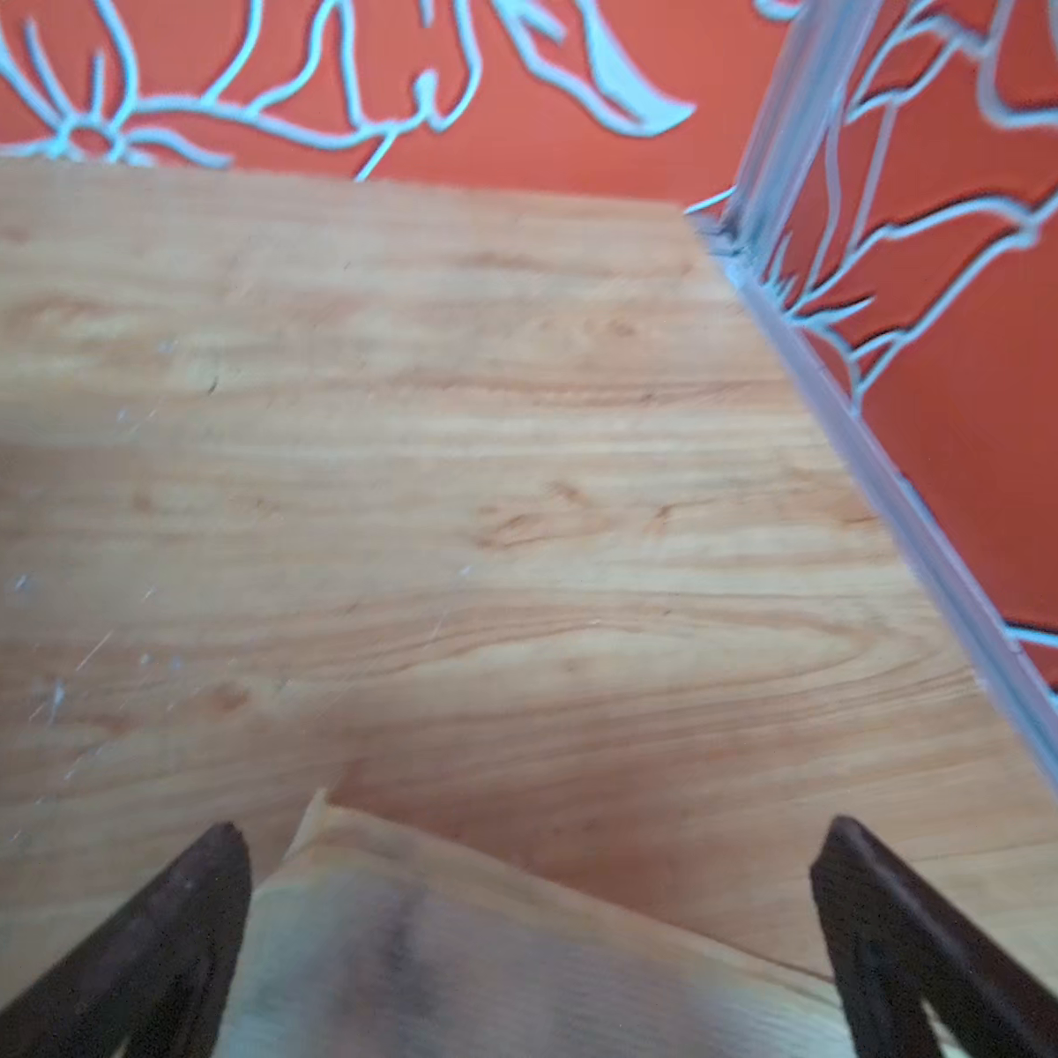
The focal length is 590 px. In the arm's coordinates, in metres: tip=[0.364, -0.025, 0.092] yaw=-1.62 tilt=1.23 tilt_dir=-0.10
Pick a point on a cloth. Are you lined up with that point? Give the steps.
Cloth: pixel (441, 954)
Where the gripper would land if lowered straight down: (498, 952)
Offset right in the picture ≈ -0.015 m
Offset up in the picture ≈ -0.002 m
Picture right, in the arm's axes = (cos(yaw), sin(yaw)) = (cos(-1.62), sin(-1.62)) = (-0.049, -0.999)
Picture up, in the arm's axes = (-sin(yaw), cos(yaw)) = (0.999, -0.049)
Move = offset right · picture right + offset up · picture up = -0.015 · (-0.049, -0.999) + (-0.002) · (0.999, -0.049) = (-0.001, 0.015) m
Goal = tip + move = (0.364, -0.025) + (-0.001, 0.015) = (0.363, -0.010) m
Length of the move = √((-0.001)² + 0.015²) = 0.015 m
Lined up (within 0.02 m)? 0.015 < 0.02, so yes
